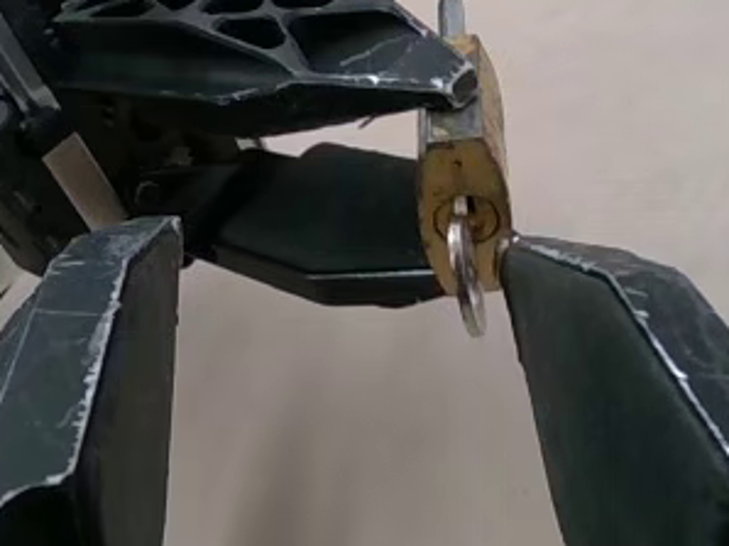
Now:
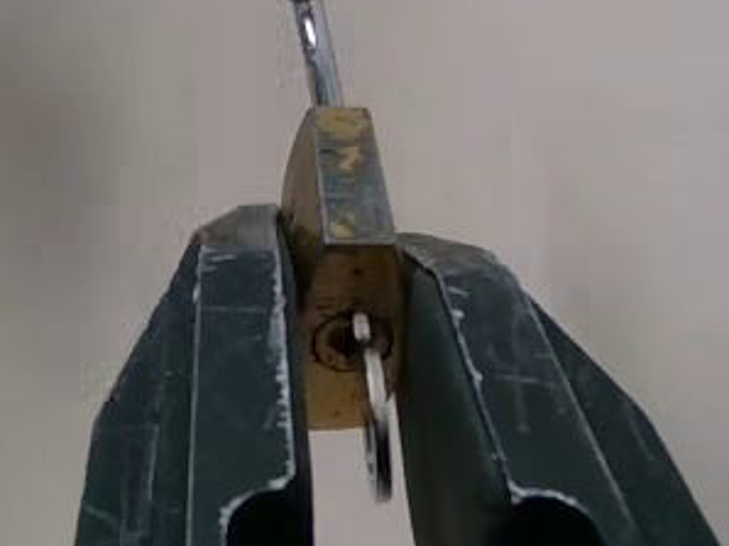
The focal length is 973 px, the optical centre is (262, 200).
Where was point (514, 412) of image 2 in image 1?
on the gripper
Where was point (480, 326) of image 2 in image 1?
on the gripper
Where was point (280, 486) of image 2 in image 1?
on the gripper
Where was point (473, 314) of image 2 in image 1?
on the gripper
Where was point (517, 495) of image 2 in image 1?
on the gripper
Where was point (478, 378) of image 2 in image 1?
on the gripper
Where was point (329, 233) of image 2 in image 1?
on the gripper
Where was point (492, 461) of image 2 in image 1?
on the gripper
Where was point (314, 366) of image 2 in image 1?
on the gripper
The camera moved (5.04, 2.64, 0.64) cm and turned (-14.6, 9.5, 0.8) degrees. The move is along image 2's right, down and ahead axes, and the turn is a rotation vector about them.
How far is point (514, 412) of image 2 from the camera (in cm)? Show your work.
Same point in image 1: it moves with the camera, so can't triangulate
Depth ≈ 6.7 cm
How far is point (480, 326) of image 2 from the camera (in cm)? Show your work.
Same point in image 1: it moves with the camera, so can't triangulate
Depth ≈ 7.4 cm
